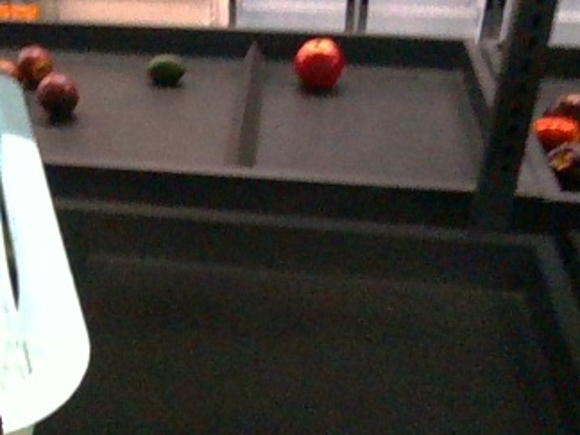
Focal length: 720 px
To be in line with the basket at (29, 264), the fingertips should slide 89 millimetres left.
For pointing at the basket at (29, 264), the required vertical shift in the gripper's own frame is down.
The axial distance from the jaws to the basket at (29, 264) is 182 millimetres.
